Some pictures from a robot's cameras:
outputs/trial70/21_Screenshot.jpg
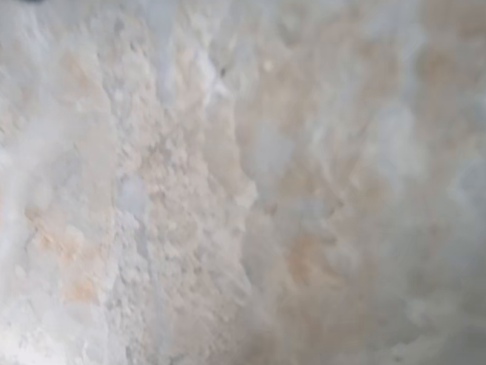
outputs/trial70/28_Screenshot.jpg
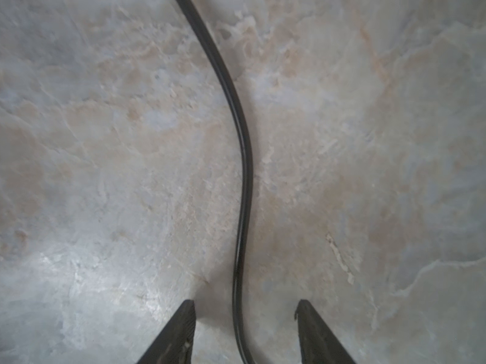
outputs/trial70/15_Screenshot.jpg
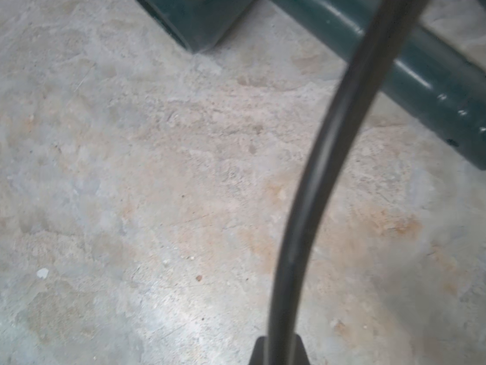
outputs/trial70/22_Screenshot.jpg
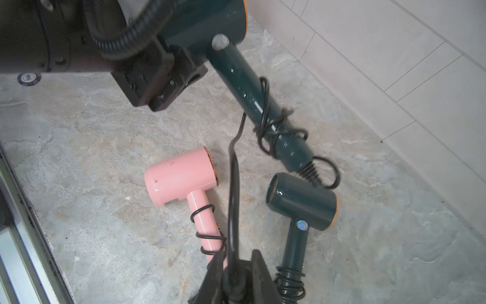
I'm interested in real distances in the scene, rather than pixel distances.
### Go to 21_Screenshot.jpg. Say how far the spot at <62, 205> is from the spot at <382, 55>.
around 0.073 meters

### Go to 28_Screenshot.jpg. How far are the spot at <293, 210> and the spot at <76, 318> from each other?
around 0.116 meters

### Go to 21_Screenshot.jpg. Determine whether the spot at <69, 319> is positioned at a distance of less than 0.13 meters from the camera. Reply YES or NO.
YES

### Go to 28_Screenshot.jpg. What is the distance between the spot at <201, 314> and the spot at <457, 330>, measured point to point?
around 0.135 meters

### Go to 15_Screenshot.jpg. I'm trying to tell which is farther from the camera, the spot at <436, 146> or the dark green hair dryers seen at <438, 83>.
the spot at <436, 146>

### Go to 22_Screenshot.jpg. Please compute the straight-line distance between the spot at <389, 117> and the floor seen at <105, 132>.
around 0.696 meters

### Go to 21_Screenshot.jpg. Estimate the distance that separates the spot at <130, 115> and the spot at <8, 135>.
around 0.031 meters

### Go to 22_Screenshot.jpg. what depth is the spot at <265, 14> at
around 0.575 meters

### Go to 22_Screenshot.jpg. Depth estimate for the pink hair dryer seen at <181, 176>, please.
around 0.285 meters

